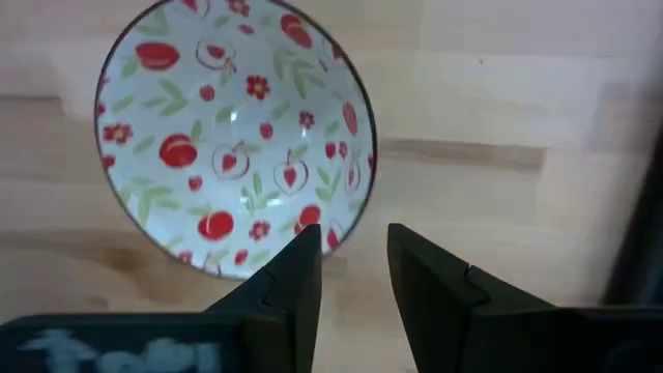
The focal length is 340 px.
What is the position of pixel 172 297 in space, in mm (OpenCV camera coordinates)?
(-112, 79, 239)

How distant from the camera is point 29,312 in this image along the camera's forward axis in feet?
0.88

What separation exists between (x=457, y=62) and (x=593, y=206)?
3.96 inches

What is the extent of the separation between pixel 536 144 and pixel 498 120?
0.072 feet

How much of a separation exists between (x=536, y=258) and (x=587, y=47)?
0.351ft

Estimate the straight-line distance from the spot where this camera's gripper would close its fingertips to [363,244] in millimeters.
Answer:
92

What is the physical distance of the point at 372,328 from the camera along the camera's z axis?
21.7cm

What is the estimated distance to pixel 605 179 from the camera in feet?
0.54

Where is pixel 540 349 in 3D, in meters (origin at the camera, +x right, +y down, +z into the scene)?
(0.027, 0.021, 0.043)

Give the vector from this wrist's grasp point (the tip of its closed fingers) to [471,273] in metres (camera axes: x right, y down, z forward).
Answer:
(0.020, 0.000, -0.036)

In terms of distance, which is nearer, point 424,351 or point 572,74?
point 424,351

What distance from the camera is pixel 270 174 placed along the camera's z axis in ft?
0.60

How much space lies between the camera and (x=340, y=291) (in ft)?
0.70

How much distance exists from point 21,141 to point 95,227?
0.236 ft

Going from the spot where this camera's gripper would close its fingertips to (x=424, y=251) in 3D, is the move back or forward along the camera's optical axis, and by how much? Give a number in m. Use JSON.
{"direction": "back", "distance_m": 0.025}

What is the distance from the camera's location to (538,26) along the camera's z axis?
14.9cm

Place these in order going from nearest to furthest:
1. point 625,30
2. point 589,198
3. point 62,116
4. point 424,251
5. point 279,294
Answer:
point 279,294
point 424,251
point 625,30
point 589,198
point 62,116

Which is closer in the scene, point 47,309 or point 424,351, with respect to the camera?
point 424,351

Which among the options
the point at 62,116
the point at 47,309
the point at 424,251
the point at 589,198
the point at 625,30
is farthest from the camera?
the point at 47,309

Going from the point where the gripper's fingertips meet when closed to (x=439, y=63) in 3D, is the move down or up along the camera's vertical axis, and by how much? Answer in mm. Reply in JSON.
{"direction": "up", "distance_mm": 77}

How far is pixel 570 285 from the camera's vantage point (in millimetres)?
184

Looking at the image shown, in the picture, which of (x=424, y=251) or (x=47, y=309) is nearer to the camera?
(x=424, y=251)

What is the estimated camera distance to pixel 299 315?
62 millimetres

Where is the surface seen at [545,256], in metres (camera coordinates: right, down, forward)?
(0.117, 0.038, 0.181)

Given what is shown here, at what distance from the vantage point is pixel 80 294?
0.25 metres

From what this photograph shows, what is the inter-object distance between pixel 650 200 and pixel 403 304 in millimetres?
155

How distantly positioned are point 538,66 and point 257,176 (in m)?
0.15
